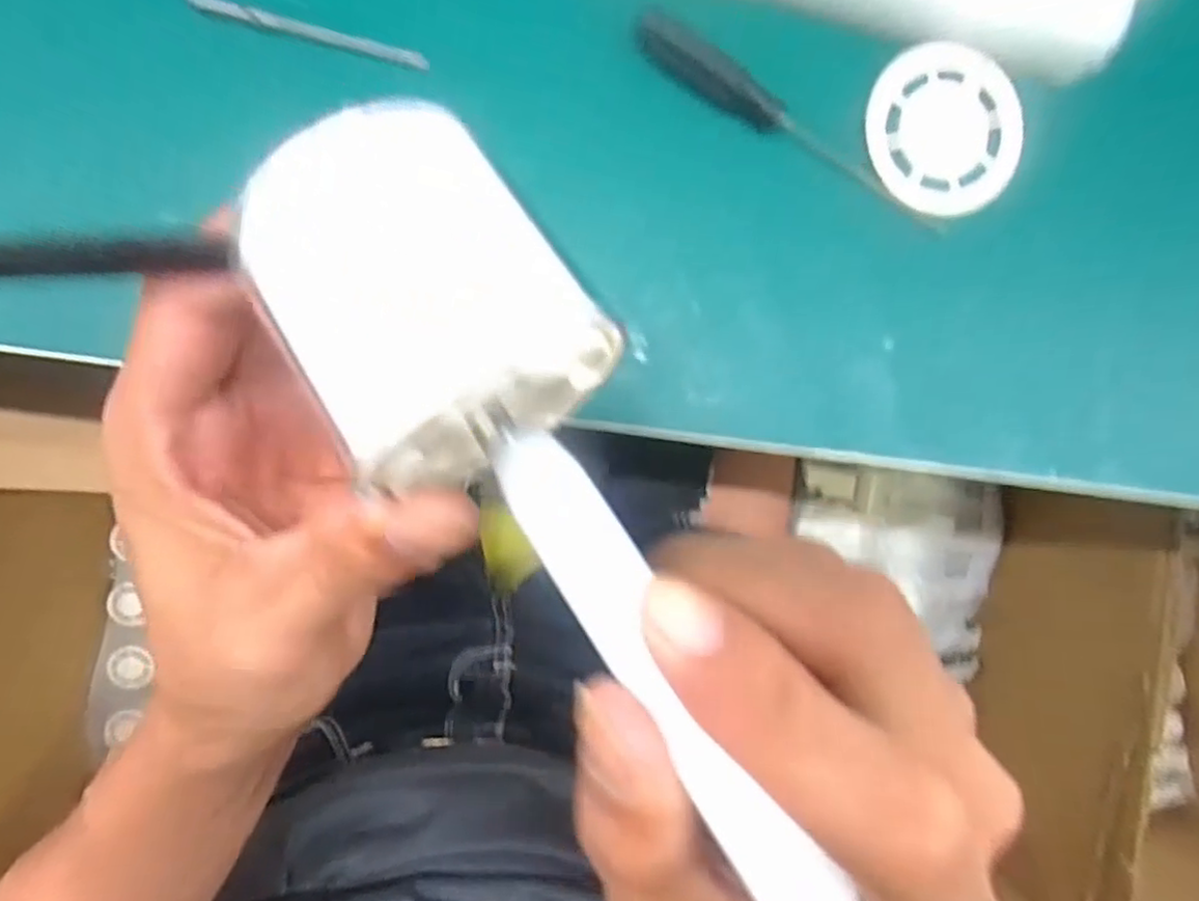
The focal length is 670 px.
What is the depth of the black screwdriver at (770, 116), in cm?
24.4
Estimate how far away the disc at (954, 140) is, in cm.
24.9
